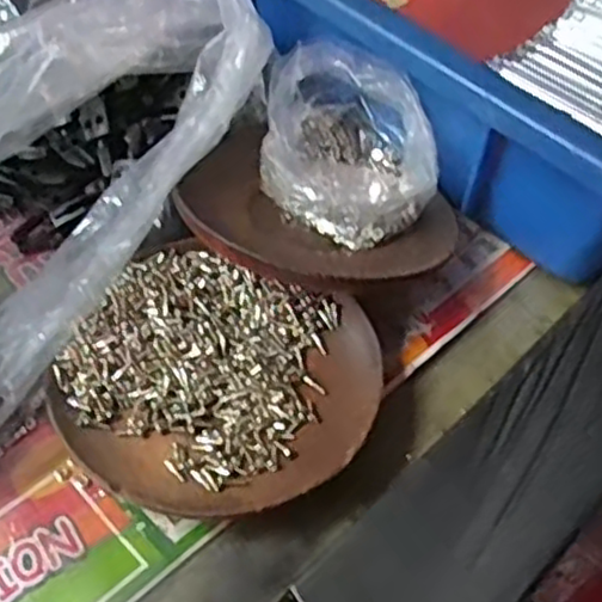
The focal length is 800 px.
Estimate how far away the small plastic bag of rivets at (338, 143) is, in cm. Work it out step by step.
Opposite edges: (351, 45), (351, 250)
Real span ~ 8.6 cm
Span in pixels = 250 - 45 = 205 px
Distance = focal length * real span / span in pixels = 800 * 8.6 / 205 = 33.6 cm
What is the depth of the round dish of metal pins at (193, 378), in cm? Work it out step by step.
Opposite edges: (47, 378), (383, 378)
Real span ~ 11.9 cm
Span in pixels = 383 - 47 = 336 px
Distance = focal length * real span / span in pixels = 800 * 11.9 / 336 = 28.3 cm
